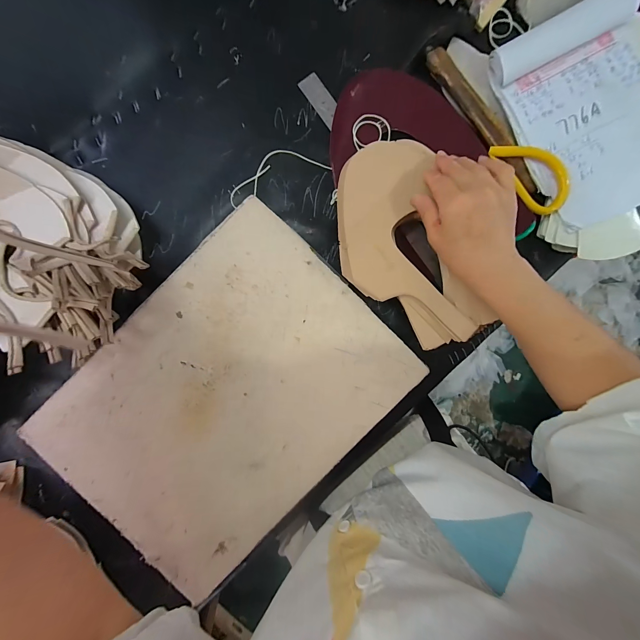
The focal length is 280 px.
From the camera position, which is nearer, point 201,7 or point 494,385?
point 201,7

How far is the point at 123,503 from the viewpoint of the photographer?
0.330 metres

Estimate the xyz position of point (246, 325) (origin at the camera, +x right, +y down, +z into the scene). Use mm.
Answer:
(-86, 6, 326)

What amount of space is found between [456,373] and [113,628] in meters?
1.107

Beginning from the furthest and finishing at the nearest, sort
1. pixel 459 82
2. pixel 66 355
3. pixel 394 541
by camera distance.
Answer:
pixel 459 82 > pixel 66 355 > pixel 394 541

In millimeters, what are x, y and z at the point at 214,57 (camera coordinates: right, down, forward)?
(-135, -337, 354)

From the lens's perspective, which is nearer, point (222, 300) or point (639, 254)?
point (222, 300)

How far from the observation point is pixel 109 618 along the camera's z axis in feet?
0.743

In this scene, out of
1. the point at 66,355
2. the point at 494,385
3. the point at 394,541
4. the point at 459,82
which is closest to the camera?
the point at 394,541

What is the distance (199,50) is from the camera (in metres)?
0.354

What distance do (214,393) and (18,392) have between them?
9.84 inches

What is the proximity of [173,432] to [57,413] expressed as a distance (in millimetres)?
133

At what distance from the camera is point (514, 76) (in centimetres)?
32.7

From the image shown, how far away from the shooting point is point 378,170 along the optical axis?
1.038 feet

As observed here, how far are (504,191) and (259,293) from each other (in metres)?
0.272

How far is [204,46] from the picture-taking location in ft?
1.160

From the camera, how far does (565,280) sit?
110.6 centimetres

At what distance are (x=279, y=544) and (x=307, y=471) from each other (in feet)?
0.747

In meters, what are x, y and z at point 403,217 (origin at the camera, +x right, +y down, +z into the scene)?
(0.097, -0.119, 0.322)

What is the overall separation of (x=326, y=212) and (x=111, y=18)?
346 mm

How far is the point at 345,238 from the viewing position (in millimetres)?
320

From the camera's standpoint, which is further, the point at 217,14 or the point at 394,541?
the point at 217,14

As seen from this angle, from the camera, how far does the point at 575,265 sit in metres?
1.106
